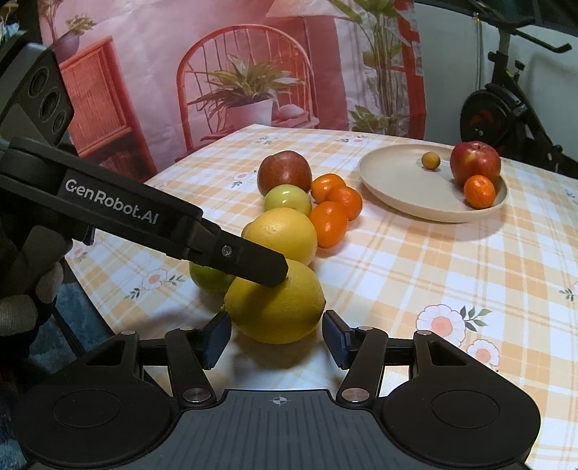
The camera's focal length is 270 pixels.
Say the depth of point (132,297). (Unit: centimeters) approx. 24.4 centimeters
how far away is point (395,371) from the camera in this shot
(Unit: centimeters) approx. 13.7 centimeters
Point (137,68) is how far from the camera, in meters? approx. 0.525 meters
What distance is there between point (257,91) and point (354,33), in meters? approx. 0.400 meters
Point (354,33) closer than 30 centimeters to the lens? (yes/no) no
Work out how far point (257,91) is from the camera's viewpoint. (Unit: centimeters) approx. 68.7 centimeters
